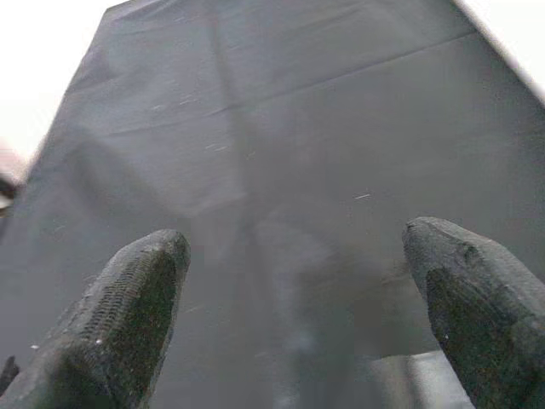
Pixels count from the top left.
Compute the depth of the spot at pixel (278,267) in camera coordinates. A rough figure will do.
I'd say 8 in.
please estimate depth for the spot at pixel (78,180)
A rough figure will do.
Estimated at 12 in.
Distance of the spot at pixel (422,234) from the lens? A rough figure will do.
The spot at pixel (422,234) sits about 4 in away.
What depth would a depth sensor at the camera report for the spot at pixel (172,304)? A rough figure will do.
About 3 in.
Quick one: depth of the spot at pixel (455,283)? A rough figure will do.
Maybe 3 in.
Tell me the distance from the viewpoint to the spot at pixel (157,281). A rough figure will do.
The spot at pixel (157,281) sits about 3 in away.
